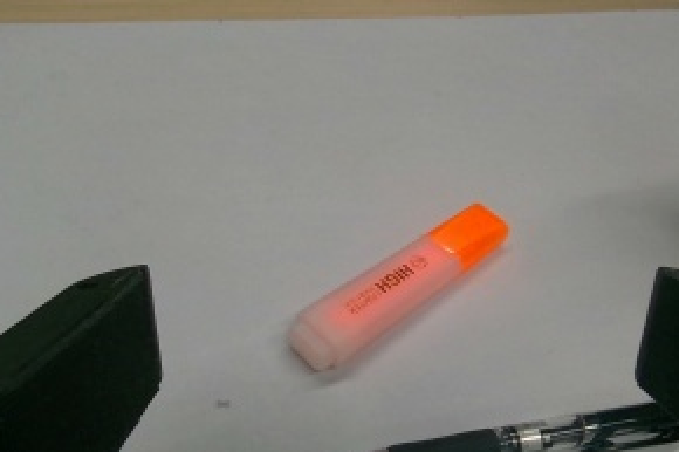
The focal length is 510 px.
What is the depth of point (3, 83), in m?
0.269
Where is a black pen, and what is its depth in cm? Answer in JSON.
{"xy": [513, 443], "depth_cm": 17.6}
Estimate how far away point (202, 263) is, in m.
0.214
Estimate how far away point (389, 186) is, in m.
0.267
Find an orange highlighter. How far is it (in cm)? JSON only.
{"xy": [401, 286], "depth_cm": 20.4}
